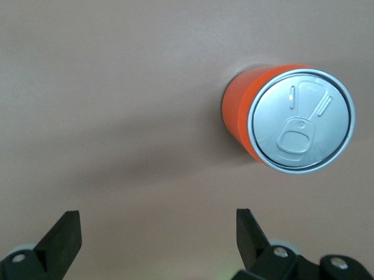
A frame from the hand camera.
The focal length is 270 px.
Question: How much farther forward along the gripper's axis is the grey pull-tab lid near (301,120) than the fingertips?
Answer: 245 millimeters

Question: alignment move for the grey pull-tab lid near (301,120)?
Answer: Right: 206 millimeters; up: 25 millimeters

